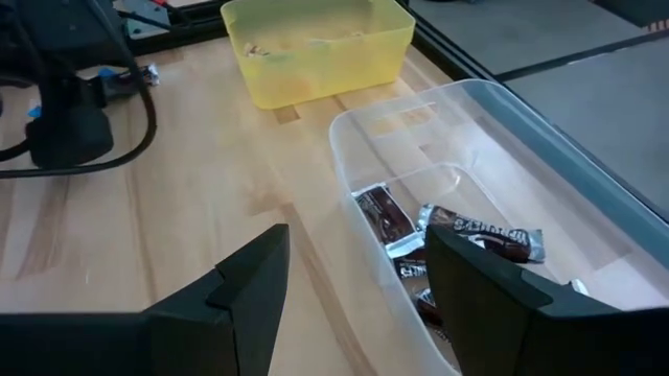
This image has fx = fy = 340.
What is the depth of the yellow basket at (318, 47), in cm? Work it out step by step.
Actual span ≈ 17.4 cm
Edge pixels: (235, 54), (405, 54)
Apparent span = 405 - 235 = 170 px
Distance = focal length × actual span / apparent span = 340 × 17.4 / 170 = 34.8 cm
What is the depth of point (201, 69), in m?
0.412
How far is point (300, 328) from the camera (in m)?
0.222
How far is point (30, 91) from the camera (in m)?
0.389
